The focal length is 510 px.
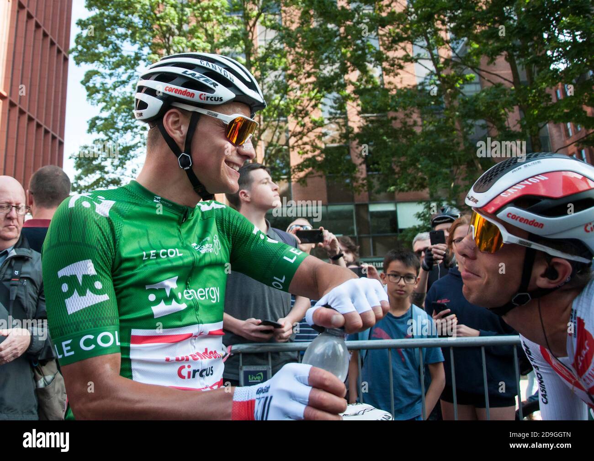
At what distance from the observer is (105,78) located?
21391 mm

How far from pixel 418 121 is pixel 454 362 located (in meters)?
18.7

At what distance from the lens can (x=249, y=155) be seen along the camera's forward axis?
8.59ft

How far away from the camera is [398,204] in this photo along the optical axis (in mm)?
30438

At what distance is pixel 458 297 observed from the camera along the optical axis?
5195 mm

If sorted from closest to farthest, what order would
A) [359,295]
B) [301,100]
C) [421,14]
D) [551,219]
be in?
[359,295] → [551,219] → [421,14] → [301,100]

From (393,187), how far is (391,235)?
1153 centimetres

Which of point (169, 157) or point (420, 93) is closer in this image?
point (169, 157)

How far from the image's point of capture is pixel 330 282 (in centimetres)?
236

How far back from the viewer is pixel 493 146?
1664cm

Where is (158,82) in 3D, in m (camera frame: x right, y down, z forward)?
(-0.67, -0.72, 2.48)

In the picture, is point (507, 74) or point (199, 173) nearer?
point (199, 173)

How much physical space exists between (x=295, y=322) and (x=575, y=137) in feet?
75.0

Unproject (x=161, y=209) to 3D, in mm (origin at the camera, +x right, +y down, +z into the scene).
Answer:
(-633, -100, 2373)

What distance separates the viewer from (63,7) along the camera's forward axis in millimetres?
35688

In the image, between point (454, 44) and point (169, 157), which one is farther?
point (454, 44)

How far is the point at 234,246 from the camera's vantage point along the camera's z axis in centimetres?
277

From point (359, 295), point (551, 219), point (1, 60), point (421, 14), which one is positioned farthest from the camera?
point (1, 60)

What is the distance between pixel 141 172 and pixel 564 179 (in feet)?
6.72

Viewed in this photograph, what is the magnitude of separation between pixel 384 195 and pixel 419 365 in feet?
86.8

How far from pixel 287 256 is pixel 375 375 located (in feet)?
7.69

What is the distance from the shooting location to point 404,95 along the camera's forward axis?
710 inches

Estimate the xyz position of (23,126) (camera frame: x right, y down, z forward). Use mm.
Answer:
(-15815, -6025, 29453)
